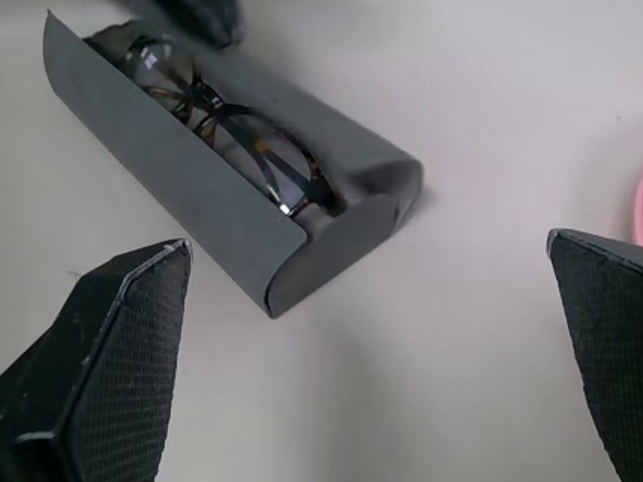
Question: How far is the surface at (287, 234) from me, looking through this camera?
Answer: about 18.6 centimeters

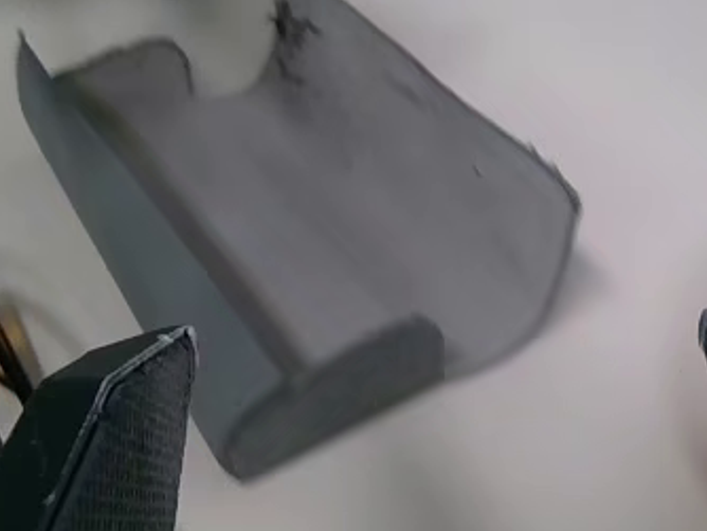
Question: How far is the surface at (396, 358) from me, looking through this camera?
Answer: about 20.1 centimeters

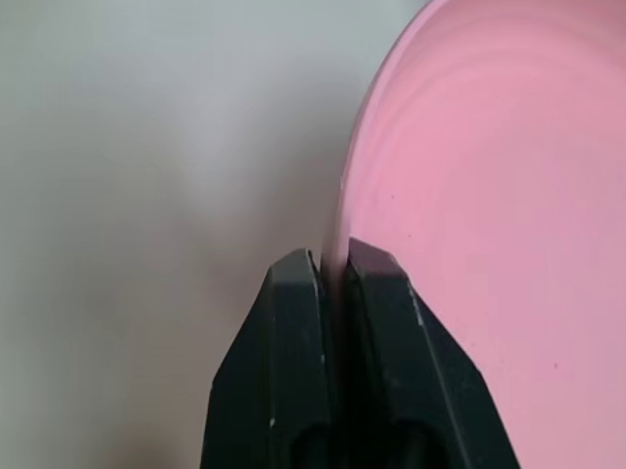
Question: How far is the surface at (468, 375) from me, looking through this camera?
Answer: about 6.8 centimeters

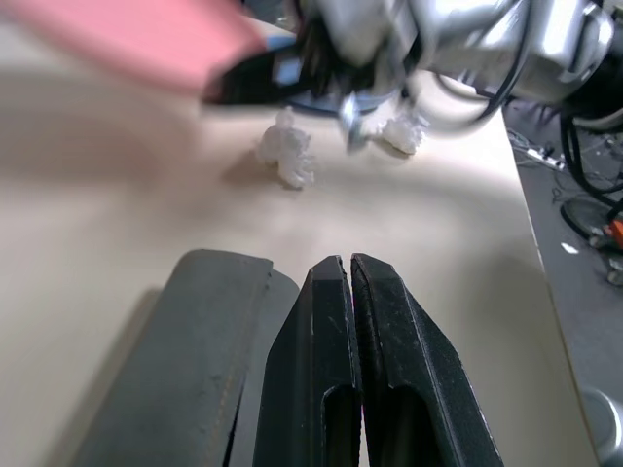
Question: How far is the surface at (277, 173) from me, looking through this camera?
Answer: about 31.9 centimeters

